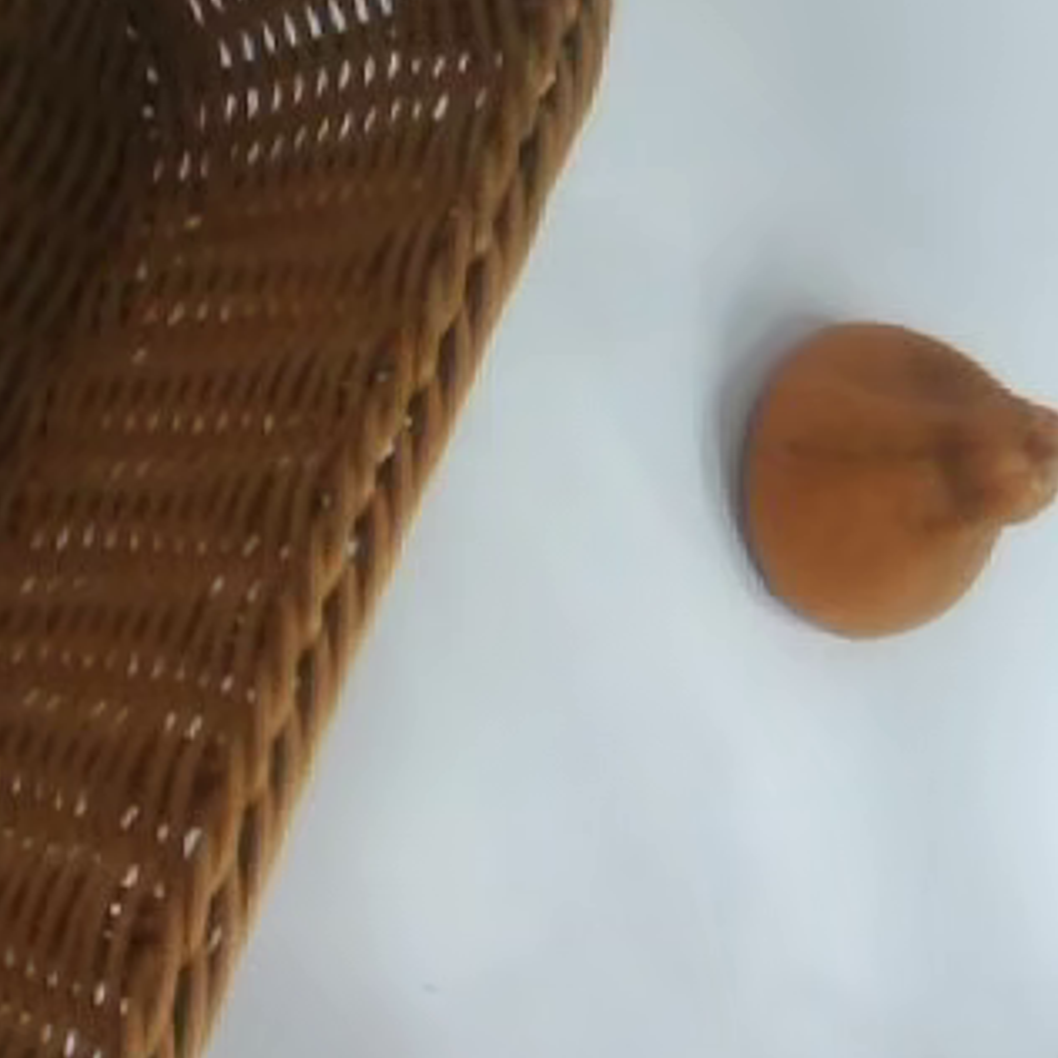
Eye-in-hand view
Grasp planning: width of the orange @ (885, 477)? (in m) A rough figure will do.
About 0.07 metres
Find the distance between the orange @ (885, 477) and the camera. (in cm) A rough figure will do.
About 44 centimetres
